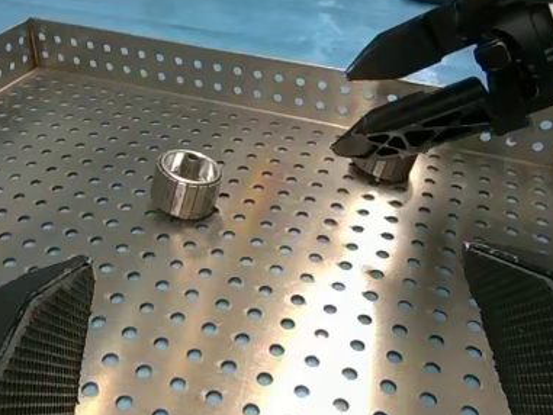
Measured from the camera, the spot at <502, 273> is 3.8 inches away.
Measured from the camera, the spot at <540, 295> is 3.3 inches away.
Measured from the camera, the spot at <67, 409> is 3.4 inches away.
Measured from the camera, the spot at <286, 173> is 12.8 inches away.
Measured from the camera, the spot at <379, 57> is 13.2 inches away.
Measured from the camera, the spot at <399, 337> is 9.3 inches away.
